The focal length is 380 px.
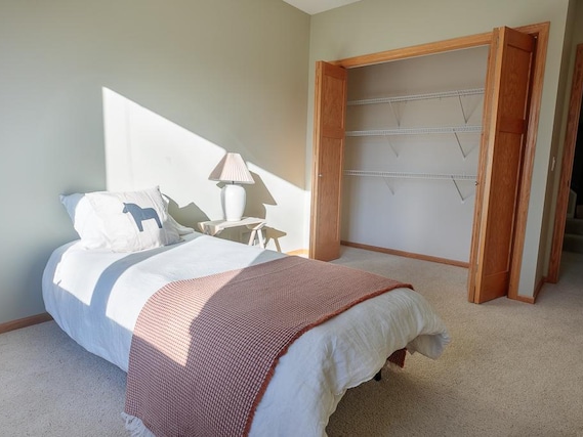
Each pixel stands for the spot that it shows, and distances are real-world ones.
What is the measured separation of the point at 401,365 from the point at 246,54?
3.04 m

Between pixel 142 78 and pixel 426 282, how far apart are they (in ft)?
10.0

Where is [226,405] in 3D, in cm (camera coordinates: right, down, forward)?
(-21, 61, 122)

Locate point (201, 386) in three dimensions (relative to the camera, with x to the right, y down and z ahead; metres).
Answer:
(-0.31, 0.58, 1.29)

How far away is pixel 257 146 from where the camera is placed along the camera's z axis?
12.7 ft

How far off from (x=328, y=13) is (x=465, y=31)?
153 centimetres

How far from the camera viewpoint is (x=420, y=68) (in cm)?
433

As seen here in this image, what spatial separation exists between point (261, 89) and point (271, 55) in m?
0.38

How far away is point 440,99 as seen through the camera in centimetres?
421

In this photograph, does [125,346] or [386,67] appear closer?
[125,346]

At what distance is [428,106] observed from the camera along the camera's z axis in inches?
169

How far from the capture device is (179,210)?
3220mm

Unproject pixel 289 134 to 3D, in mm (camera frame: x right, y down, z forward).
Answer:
(-26, -950, 4247)

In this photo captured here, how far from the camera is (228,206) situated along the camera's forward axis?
3.30 metres

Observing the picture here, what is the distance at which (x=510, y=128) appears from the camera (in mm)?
3030

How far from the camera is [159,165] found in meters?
3.02

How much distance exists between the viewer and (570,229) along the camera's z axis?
5.46m

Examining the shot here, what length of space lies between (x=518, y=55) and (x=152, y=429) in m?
3.47

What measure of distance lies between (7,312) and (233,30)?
2.88 m

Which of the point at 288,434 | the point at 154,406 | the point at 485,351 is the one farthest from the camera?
the point at 485,351

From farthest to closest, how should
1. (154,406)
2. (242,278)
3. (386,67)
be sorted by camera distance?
1. (386,67)
2. (242,278)
3. (154,406)

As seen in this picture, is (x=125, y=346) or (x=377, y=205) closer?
(x=125, y=346)

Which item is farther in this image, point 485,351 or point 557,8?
point 557,8
